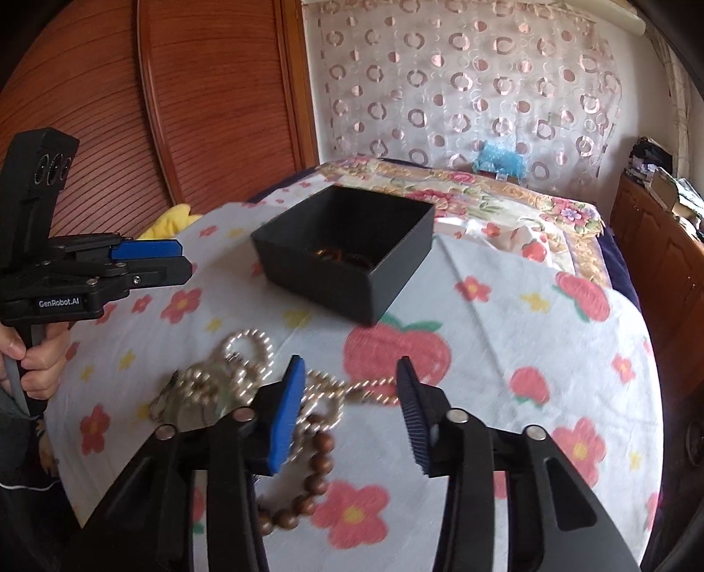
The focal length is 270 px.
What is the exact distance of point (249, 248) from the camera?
1.054ft

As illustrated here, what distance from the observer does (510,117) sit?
1306 millimetres

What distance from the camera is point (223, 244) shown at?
33.8 centimetres

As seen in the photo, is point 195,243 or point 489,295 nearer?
point 489,295

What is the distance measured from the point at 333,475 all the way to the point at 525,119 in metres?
2.10

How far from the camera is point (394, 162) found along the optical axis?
4.347 ft

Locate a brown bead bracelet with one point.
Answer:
(307, 479)

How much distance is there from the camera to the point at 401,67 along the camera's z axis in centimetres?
139.0

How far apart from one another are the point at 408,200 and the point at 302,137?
1259 millimetres

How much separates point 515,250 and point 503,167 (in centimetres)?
128.9

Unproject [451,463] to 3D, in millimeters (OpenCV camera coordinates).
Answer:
(28, 47, 62)

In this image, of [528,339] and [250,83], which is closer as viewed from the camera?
[528,339]

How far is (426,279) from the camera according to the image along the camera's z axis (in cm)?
24.9

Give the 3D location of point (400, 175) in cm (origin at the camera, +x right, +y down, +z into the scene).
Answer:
(24.4, -59.3, 122.0)

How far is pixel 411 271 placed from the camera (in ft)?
0.80

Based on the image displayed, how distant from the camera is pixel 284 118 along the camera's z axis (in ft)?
3.50

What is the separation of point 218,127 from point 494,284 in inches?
41.64

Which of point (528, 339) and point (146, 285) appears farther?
point (528, 339)
